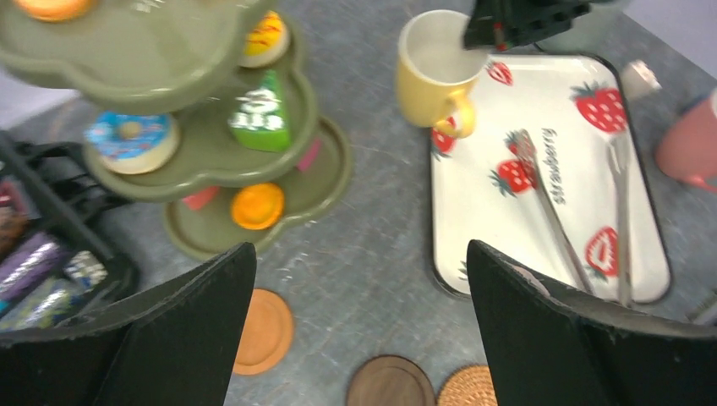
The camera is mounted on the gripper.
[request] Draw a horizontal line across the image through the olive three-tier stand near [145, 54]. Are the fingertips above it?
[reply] no
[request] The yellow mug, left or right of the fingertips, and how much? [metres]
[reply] right: 0.083
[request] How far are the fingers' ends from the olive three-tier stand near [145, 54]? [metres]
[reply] 0.206
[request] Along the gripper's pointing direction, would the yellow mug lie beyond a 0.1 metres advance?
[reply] yes
